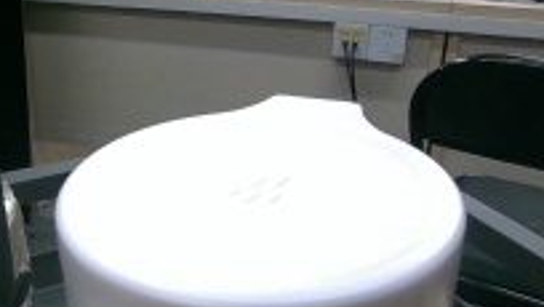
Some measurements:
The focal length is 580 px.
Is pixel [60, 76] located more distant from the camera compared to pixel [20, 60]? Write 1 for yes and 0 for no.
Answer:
1
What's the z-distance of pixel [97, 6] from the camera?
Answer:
1.61 meters
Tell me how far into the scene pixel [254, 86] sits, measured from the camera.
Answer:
1.59 meters
